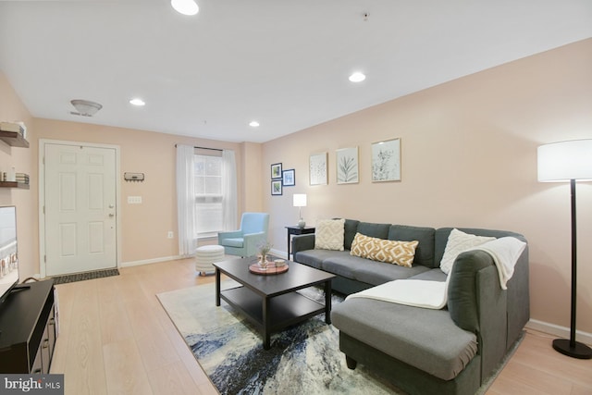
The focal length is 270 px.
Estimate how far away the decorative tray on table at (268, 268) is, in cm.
267.6
